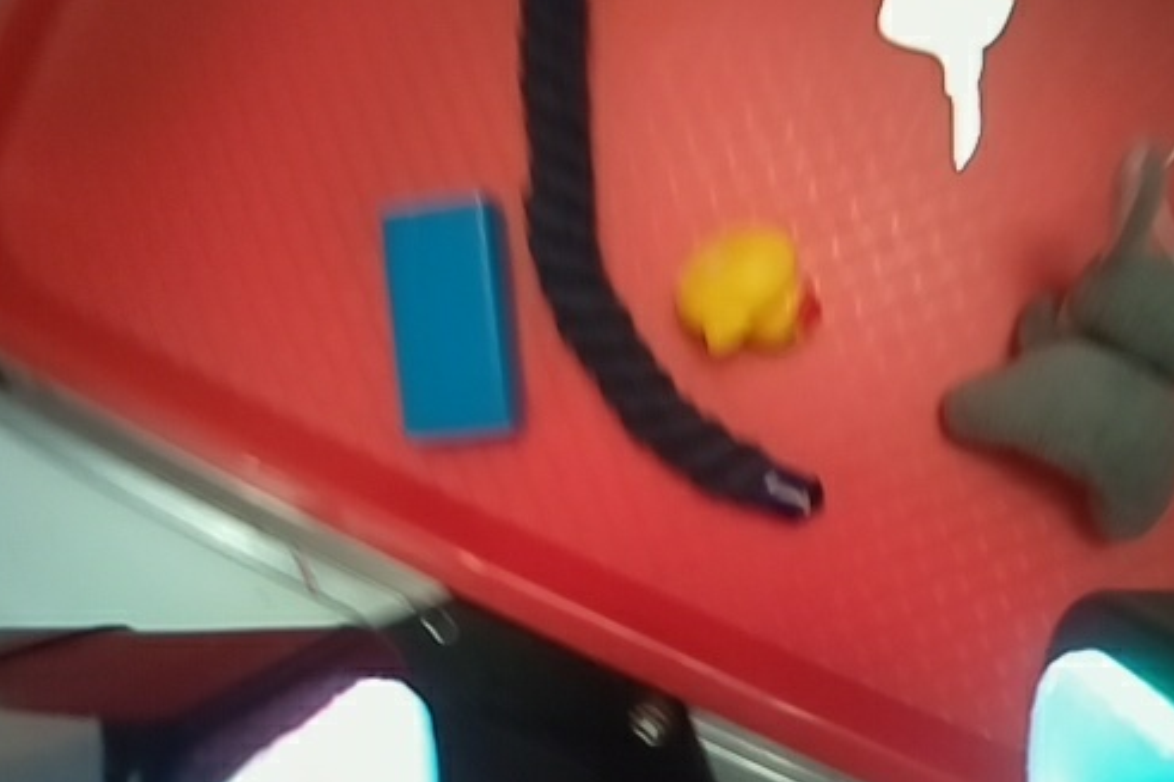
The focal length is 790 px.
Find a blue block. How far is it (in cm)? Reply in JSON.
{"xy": [443, 247], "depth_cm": 20.9}
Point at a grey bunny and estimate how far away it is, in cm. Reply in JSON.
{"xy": [1086, 402], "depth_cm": 17.4}
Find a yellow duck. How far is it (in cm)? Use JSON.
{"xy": [742, 295], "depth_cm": 18.8}
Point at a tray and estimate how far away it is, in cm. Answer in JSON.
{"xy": [247, 39], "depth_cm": 22.4}
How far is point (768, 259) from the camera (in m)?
0.187
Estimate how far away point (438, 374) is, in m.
0.209
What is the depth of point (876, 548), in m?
0.208
